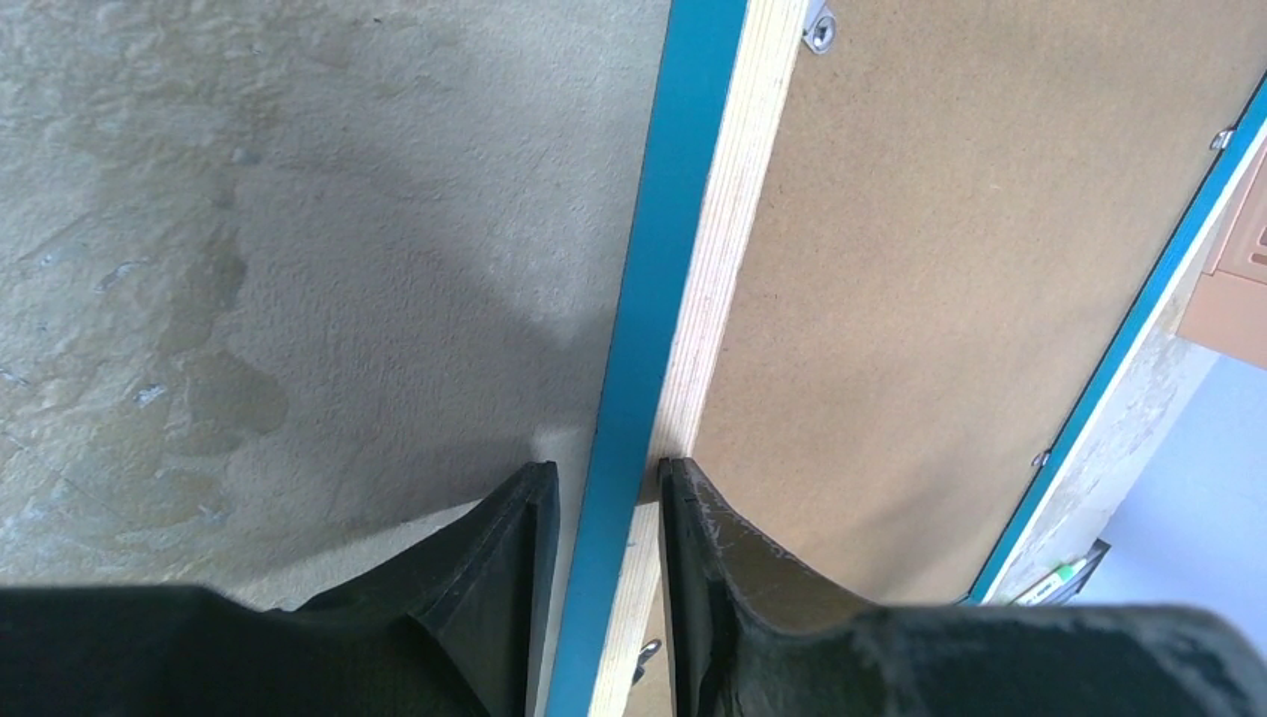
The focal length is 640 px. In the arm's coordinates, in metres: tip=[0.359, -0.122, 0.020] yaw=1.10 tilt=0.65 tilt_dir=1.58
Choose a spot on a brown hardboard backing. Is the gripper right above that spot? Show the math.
Brown hardboard backing: at (1000, 126)
Going straight down, the gripper lands at: (589, 452)
Gap right in the image: about 0.136 m
Gap up in the image: about 0.062 m
Image right, in the arm's axes = (cos(yaw), sin(yaw)) = (cos(1.10), sin(1.10)) = (0.454, 0.891)
Image up, in the arm's axes = (-sin(yaw), cos(yaw)) = (-0.891, 0.454)
Move = gap right * image right + gap up * image up = 0.136 * (0.454, 0.891) + 0.062 * (-0.891, 0.454) = (0.007, 0.149) m
Goal = tip + move = (0.359, -0.122) + (0.007, 0.149) = (0.366, 0.027) m
Distance to move = sqrt(0.007^2 + 0.149^2) = 0.149 m
Lined up (within 0.02 m)? 0.149 >= 0.02, so no
